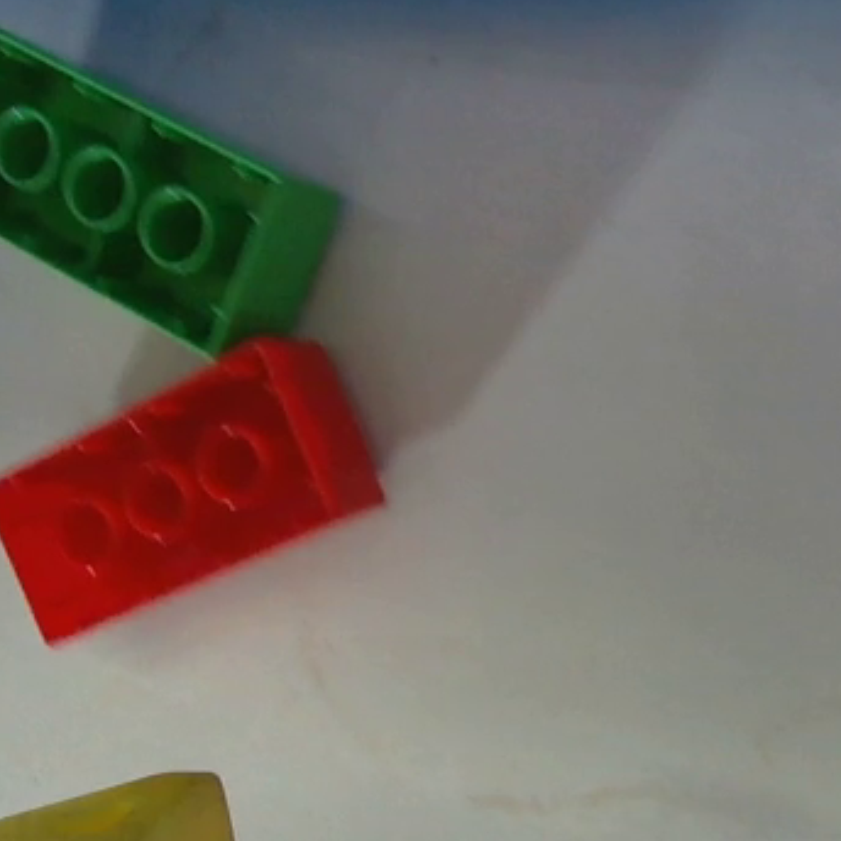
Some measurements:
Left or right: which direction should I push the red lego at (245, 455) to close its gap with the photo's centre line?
Right
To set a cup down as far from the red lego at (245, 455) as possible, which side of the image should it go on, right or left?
Right
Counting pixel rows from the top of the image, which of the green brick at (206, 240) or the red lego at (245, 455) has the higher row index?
The red lego
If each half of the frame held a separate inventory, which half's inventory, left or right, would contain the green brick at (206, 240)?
Left
